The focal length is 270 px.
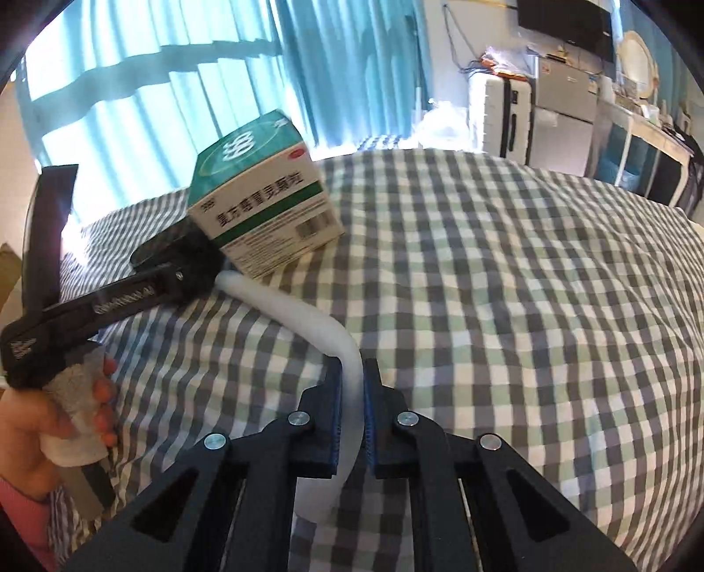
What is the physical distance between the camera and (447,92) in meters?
1.220

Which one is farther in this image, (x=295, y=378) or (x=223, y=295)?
(x=223, y=295)

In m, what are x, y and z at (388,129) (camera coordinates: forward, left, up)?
(1.569, -0.250, 1.112)

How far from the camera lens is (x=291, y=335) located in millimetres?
141

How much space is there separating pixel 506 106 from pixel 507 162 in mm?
1203

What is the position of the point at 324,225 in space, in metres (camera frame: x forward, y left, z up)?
(0.171, 0.017, 0.045)

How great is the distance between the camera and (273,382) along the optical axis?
0.127 meters

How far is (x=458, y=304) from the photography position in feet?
0.441

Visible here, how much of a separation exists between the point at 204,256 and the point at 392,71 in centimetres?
176.5

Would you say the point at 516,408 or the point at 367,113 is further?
the point at 367,113

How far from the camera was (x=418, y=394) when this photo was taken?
110mm

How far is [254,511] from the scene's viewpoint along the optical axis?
0.132ft

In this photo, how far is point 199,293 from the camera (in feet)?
0.565

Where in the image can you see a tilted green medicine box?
(264, 198)

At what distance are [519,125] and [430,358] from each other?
1438 mm

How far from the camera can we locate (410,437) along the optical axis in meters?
0.067

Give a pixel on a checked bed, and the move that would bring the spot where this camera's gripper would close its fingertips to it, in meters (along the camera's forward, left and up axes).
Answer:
[506, 286], offset (0.006, -0.086, 0.041)

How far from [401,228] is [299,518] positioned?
6.99 inches

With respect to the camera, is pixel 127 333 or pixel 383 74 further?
pixel 383 74

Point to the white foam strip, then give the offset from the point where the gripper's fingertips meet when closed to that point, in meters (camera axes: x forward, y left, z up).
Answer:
(304, 315), offset (0.010, 0.025, 0.026)
